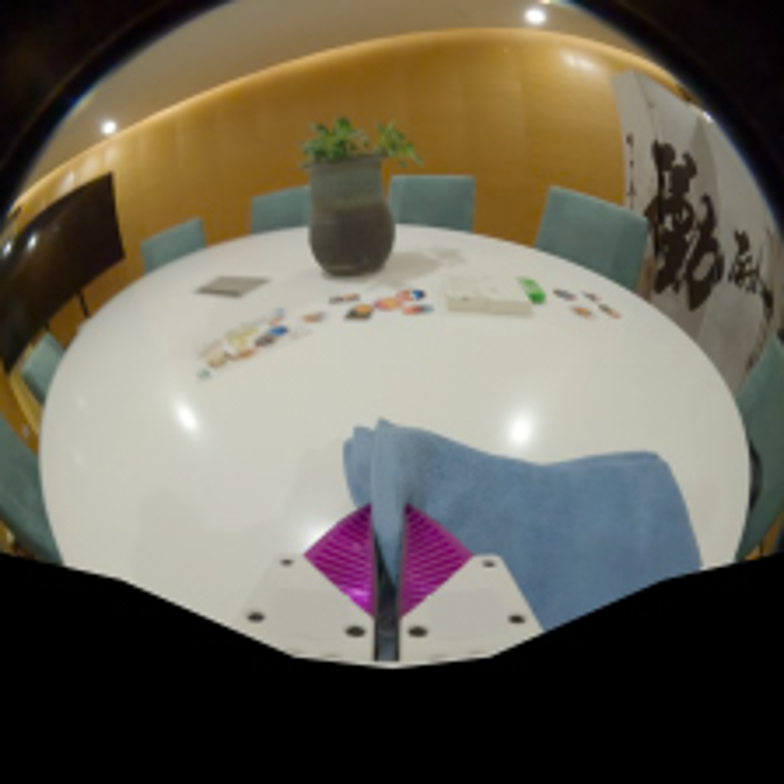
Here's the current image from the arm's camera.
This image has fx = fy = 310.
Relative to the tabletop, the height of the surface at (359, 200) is 179 mm.
